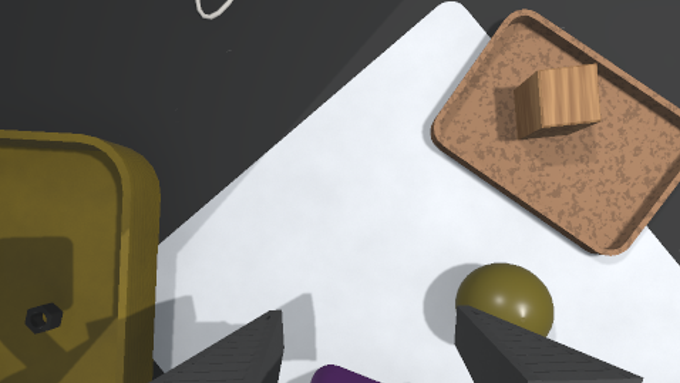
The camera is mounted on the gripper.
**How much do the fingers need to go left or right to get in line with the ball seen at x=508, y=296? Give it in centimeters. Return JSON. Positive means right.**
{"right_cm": 8.6}

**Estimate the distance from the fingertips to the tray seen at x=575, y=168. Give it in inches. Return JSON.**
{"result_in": 8.1}

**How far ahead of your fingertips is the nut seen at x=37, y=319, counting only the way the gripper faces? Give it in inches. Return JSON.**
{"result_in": 4.9}

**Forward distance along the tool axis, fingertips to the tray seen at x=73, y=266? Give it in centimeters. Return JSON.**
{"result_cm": 13.7}

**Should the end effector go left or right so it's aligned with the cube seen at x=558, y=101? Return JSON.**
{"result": "right"}

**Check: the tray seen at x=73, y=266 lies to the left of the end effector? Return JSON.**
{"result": true}

